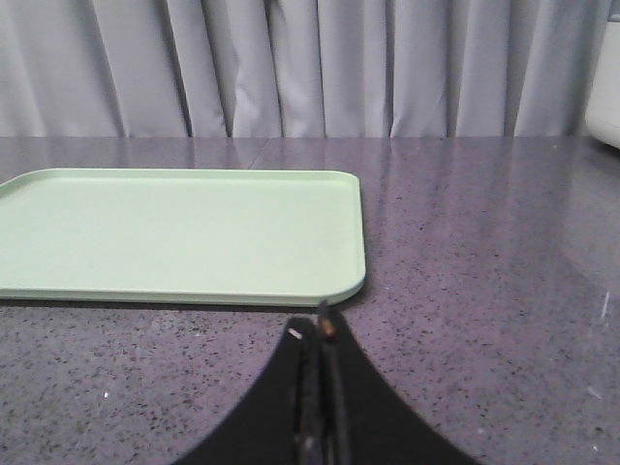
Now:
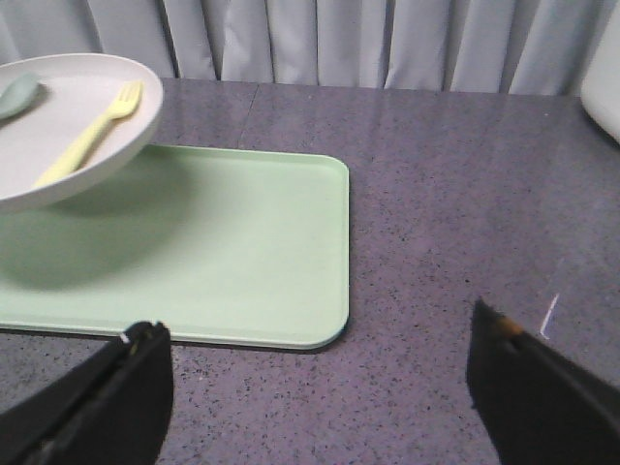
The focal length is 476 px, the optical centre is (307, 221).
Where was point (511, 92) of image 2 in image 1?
[516, 135]
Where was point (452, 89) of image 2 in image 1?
[457, 135]
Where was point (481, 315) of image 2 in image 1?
on the gripper
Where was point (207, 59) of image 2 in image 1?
[219, 118]
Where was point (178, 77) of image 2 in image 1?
[191, 136]
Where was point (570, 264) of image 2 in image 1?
[608, 241]
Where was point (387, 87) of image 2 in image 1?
[392, 136]
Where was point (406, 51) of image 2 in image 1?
[408, 99]
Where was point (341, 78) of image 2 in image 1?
[347, 129]
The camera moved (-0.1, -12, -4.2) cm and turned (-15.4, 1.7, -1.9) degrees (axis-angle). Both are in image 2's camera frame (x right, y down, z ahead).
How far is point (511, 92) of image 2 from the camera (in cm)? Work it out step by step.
Same point in image 1: (516, 135)
Lens distortion: small
Corrected for the turn = (516, 135) rotated by (15.4, -1.7, 1.9) degrees = (522, 2)
Parallax in y = 2 - 92 = -90 px
Pixels from centre = 2 - 221 = -219 px
Depth = (focal length × move down - pixels from centre × move ahead) / parallax = (476 × (-12) - (-219) × (-4.2)) / (-90) = (-5712 - 919.8) / (-90) = -6631.8 / (-90) = 73.7 cm
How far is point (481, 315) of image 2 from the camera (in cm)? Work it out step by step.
Same point in image 1: it moves with the camera, so can't triangulate
Estimated depth ≈ 11.1 cm
